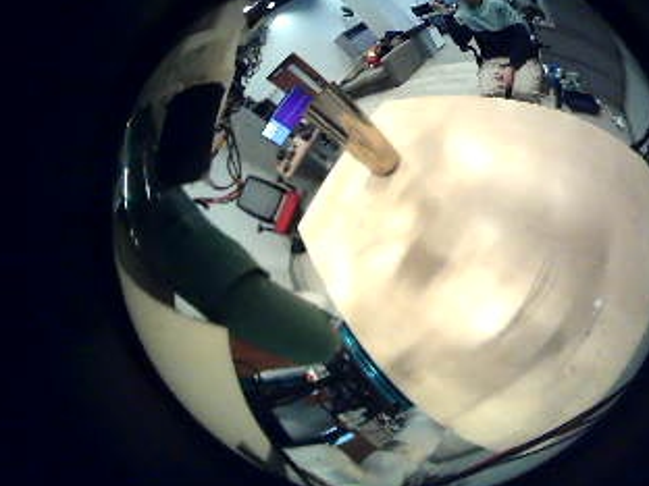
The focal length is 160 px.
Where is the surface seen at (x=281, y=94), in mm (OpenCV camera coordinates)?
(-1198, -2780, 2405)

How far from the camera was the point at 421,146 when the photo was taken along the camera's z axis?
0.315m

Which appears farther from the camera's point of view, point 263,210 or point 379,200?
point 263,210

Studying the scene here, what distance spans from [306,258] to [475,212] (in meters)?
2.054

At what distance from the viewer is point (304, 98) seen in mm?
1312

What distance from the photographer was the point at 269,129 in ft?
5.291

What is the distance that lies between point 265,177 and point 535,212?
252.3cm

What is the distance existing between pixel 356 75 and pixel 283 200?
9.668 ft

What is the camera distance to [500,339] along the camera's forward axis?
12.0 centimetres

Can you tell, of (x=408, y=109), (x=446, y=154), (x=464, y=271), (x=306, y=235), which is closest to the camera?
(x=464, y=271)

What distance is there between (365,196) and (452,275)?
33.8cm

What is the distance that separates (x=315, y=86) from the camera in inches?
102.45

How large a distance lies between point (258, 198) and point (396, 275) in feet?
6.134

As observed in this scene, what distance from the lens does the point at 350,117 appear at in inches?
10.75

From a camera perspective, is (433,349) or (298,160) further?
(298,160)

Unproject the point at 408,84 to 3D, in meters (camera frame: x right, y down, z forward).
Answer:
(1.024, -2.492, 1.399)

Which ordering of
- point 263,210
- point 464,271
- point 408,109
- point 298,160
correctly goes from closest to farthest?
point 464,271
point 408,109
point 298,160
point 263,210

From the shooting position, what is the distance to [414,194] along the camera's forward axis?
1.015 ft

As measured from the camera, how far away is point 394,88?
5.485ft

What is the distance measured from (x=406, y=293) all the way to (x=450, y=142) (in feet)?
1.270

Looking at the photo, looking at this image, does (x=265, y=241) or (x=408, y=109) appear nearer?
(x=408, y=109)

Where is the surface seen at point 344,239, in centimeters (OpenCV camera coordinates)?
(5.9, -0.9, 49.0)

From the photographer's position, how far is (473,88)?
0.584m
